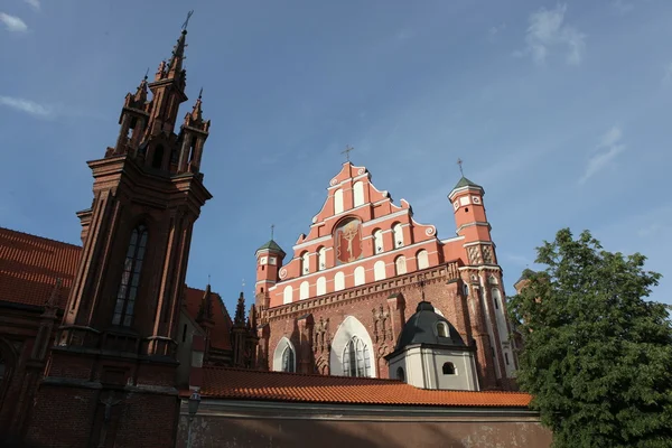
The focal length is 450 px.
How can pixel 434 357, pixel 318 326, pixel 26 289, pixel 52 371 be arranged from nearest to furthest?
1. pixel 52 371
2. pixel 26 289
3. pixel 434 357
4. pixel 318 326

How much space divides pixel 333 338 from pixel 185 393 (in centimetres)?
1653

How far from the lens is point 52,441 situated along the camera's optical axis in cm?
1166

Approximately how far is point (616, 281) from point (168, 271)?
16424 mm

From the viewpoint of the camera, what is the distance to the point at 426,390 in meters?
19.6

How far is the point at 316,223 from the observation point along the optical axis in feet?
115

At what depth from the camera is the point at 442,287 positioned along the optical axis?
26859 millimetres

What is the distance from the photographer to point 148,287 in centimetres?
1495

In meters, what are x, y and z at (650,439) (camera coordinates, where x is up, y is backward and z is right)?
(-6.99, -14.73, 10.18)

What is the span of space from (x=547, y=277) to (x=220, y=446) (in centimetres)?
1411

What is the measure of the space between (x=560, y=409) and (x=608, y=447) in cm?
185

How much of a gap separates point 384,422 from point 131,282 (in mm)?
9944

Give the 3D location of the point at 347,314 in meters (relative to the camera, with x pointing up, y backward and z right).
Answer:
(-5.91, -29.78, 0.77)

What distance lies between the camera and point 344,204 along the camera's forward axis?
112ft

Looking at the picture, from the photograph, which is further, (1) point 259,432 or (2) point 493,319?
(2) point 493,319

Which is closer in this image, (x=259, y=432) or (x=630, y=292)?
(x=259, y=432)

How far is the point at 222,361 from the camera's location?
21609 mm

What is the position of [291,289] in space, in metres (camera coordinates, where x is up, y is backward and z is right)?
(-4.84, -33.56, -3.27)

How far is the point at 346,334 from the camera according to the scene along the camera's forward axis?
2944cm

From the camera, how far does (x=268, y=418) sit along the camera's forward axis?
47.6 ft

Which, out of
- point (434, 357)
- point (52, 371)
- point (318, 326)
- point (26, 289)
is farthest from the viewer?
point (318, 326)

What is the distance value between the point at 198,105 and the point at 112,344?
10.7 metres

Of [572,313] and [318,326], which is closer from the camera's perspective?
[572,313]
